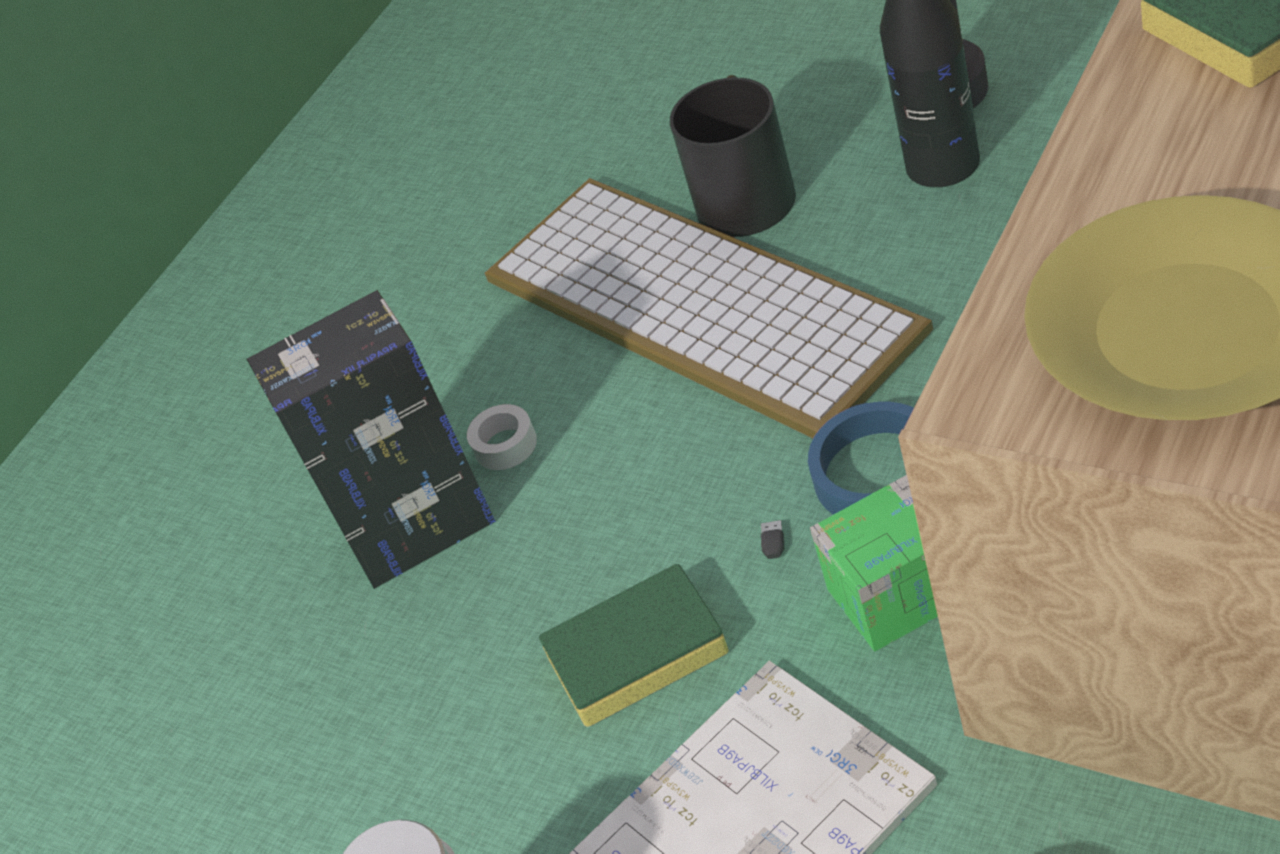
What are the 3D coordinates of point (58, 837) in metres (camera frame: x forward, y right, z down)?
(1.312, -0.394, 0.278)

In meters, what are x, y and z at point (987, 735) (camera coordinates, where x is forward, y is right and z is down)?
(1.180, 0.212, 0.188)

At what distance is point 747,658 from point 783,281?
34.1 centimetres

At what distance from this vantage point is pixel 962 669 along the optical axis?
1.137 m

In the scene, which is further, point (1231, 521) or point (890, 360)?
point (890, 360)

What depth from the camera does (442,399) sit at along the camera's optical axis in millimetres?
1513

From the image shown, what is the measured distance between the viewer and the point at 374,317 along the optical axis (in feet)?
4.267

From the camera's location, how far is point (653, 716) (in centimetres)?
126.0

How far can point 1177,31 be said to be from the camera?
1138 mm

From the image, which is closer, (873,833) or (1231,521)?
(1231,521)

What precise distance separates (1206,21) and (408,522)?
62.9 cm

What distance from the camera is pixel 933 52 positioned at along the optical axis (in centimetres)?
144.4

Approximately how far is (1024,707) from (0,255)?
895mm

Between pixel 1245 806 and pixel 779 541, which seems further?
pixel 779 541

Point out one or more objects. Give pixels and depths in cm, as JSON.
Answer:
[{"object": "plug", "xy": [772, 539], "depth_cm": 132.4}, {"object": "keyboard", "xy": [710, 306], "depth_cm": 148.4}]

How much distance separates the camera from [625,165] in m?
1.655

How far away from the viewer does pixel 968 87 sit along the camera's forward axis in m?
1.494

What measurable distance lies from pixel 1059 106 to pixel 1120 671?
64.4 centimetres
